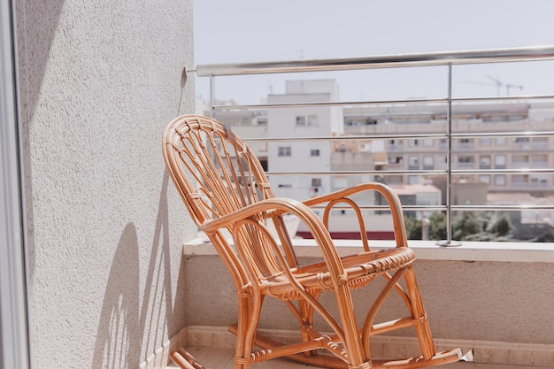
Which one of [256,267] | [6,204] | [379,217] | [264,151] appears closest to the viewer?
[6,204]

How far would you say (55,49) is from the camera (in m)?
1.37

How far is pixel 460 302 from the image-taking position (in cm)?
209

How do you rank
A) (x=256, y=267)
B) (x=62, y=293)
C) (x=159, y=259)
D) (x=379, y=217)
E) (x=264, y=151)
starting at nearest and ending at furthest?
(x=62, y=293), (x=256, y=267), (x=159, y=259), (x=379, y=217), (x=264, y=151)

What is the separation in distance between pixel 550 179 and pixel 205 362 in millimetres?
29561

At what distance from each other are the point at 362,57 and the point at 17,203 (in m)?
1.44

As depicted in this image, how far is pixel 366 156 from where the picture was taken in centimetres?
2412

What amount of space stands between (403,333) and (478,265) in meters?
0.41

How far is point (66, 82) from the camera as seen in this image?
1.42 metres

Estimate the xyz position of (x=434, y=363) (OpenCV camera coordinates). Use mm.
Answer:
(514, 585, 1715)

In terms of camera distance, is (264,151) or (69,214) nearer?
(69,214)

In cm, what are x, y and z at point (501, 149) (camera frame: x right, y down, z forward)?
(1116, -176, 2608)

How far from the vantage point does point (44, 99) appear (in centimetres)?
132

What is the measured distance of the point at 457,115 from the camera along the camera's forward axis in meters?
26.5

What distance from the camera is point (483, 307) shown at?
6.82 feet

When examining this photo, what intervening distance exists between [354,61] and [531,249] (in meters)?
1.00

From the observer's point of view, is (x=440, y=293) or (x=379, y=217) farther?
(x=379, y=217)

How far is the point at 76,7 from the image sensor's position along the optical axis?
4.83 feet

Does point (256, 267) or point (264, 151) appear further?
point (264, 151)

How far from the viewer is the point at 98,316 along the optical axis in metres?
1.58

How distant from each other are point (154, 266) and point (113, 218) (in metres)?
0.38

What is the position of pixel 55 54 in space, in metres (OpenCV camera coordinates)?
(-0.58, -0.34, 1.37)

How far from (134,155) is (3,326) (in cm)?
78
